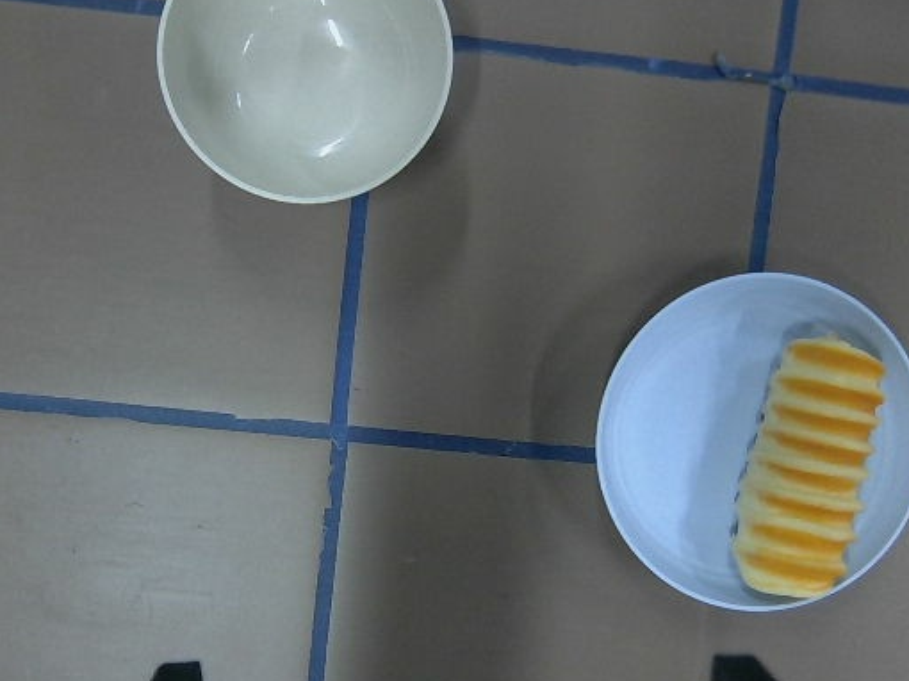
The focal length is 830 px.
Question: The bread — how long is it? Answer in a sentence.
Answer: Along its longest axis, the bread measures 15.2 cm.

